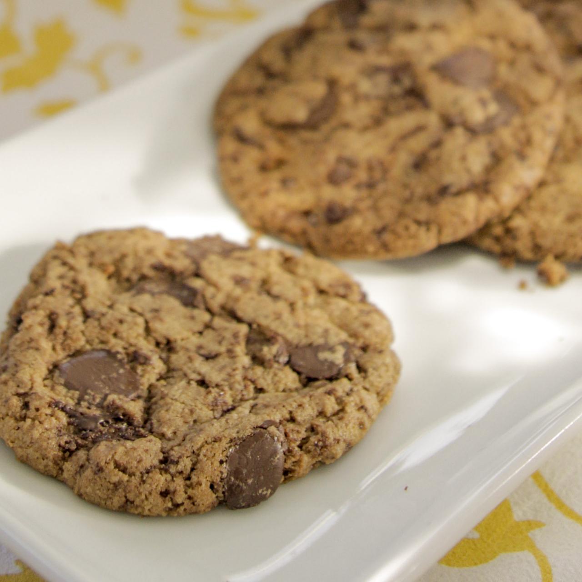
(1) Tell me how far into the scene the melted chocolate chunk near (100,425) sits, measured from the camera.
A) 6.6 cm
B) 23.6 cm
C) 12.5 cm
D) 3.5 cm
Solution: B)
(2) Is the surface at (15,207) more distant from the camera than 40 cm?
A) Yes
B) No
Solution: B)
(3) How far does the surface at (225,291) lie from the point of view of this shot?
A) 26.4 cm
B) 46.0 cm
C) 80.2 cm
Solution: A)
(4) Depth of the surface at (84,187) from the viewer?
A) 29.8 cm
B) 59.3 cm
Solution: A)
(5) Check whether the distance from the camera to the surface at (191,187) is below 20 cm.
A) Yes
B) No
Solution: B)
